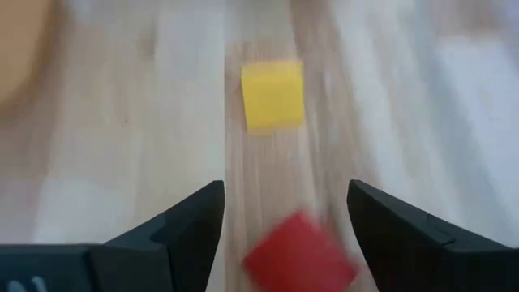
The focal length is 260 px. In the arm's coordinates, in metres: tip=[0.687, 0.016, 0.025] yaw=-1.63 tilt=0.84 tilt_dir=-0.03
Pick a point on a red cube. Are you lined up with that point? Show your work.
Red cube: pixel (300, 253)
Spot straight below the gripper: (287, 202)
Offset right in the picture ≈ 0.003 m
Offset up in the picture ≈ -0.023 m
Picture right, in the arm's axes = (cos(yaw), sin(yaw)) = (cos(-1.63), sin(-1.63)) = (-0.059, -0.998)
Picture up, in the arm's axes = (-sin(yaw), cos(yaw)) = (0.998, -0.059)
Move = offset right × picture right + offset up × picture up = 0.003 × (-0.059, -0.998) + (-0.023) × (0.998, -0.059) = (-0.023, -0.002) m
Goal = tip + move = (0.687, 0.016) + (-0.023, -0.002) = (0.664, 0.014) m
Length of the move = √((-0.023)² + (-0.002)²) = 0.023 m
Lined up (within 0.02 m)? 0.023 ≥ 0.02, so no
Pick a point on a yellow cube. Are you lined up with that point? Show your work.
Yellow cube: pixel (272, 96)
Spot straight below the gripper: (287, 202)
Offset right in the picture ≈ -0.007 m
Offset up in the picture ≈ 0.050 m
Picture right, in the arm's axes = (cos(yaw), sin(yaw)) = (cos(-1.63), sin(-1.63)) = (-0.059, -0.998)
Picture up, in the arm's axes = (-sin(yaw), cos(yaw)) = (0.998, -0.059)
Move = offset right × picture right + offset up × picture up = -0.007 × (-0.059, -0.998) + 0.050 × (0.998, -0.059) = (0.050, 0.004) m
Goal = tip + move = (0.687, 0.016) + (0.050, 0.004) = (0.737, 0.020) m
Length of the move = √(0.050² + 0.004²) = 0.050 m
Lined up (within 0.02 m)? 0.050 ≥ 0.02, so no
